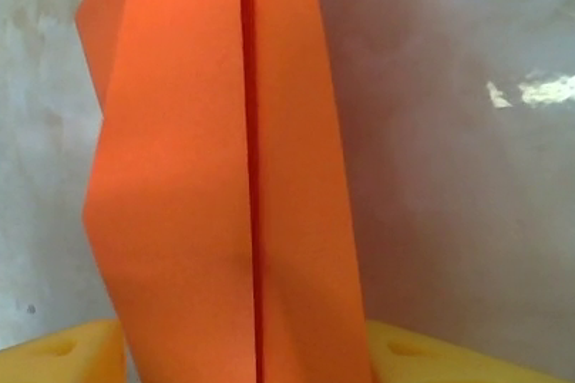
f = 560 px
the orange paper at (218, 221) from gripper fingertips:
3.2cm
